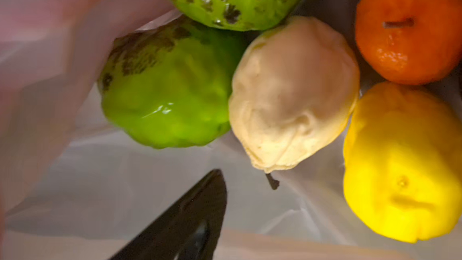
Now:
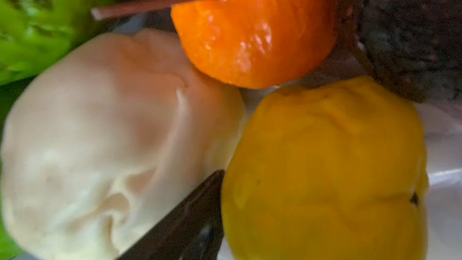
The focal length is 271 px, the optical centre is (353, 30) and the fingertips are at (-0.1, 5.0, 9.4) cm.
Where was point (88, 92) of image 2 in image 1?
[306, 52]
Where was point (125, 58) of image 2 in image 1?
[315, 37]
